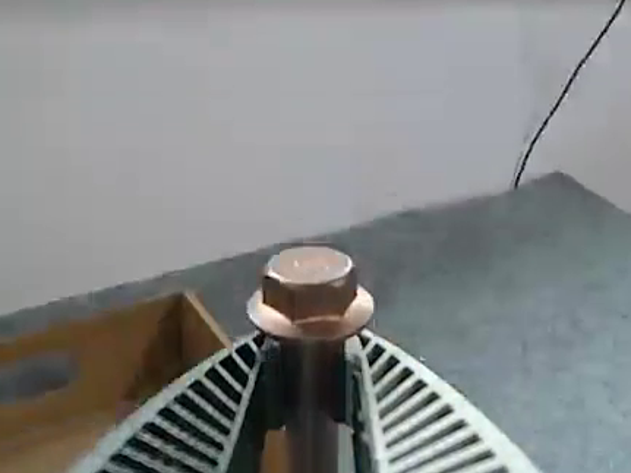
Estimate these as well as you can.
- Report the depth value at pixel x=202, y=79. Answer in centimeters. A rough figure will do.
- About 47 centimeters.
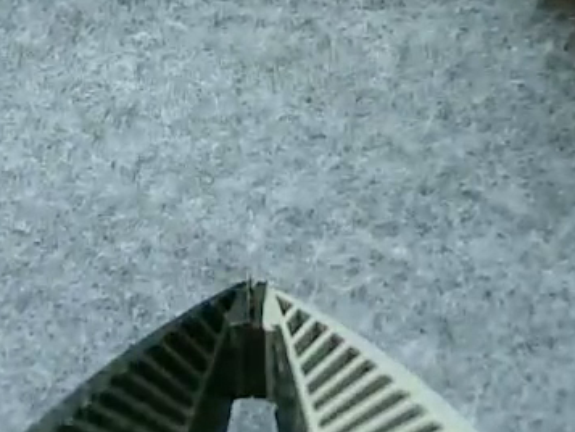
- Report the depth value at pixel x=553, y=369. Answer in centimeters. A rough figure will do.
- About 13 centimeters.
